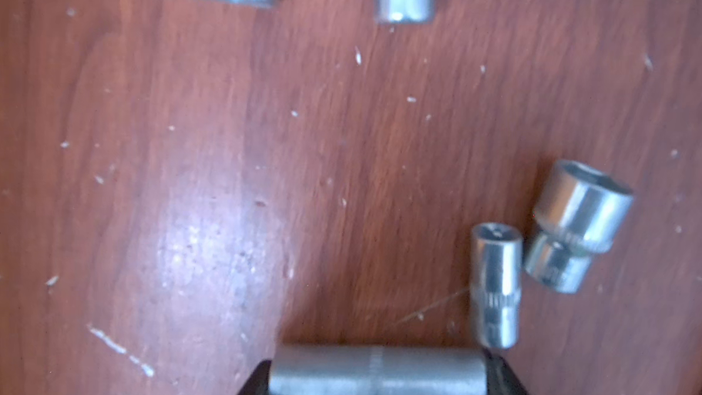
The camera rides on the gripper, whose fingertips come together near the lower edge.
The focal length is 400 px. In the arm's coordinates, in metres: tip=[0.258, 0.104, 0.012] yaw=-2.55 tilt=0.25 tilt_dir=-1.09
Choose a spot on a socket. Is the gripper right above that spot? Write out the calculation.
Socket: at (375, 391)
Going straight down, the gripper lands at: (391, 385)
Gap right in the picture ~ -0.004 m
Gap up in the picture ~ 0.008 m
Picture right, in the arm's axes = (cos(yaw), sin(yaw)) = (cos(-2.55), sin(-2.55)) = (-0.830, -0.558)
Picture up, in the arm's axes = (-sin(yaw), cos(yaw)) = (0.558, -0.830)
Move = gap right * picture right + gap up * picture up = -0.004 * (-0.830, -0.558) + 0.008 * (0.558, -0.830) = (0.008, -0.004) m
Goal = tip + move = (0.258, 0.104) + (0.008, -0.004) = (0.266, 0.100) m
Distance to move = sqrt(0.008**2 + (-0.004)**2) = 0.009 m
Lined up (within 0.02 m)? 0.009 < 0.02, so yes
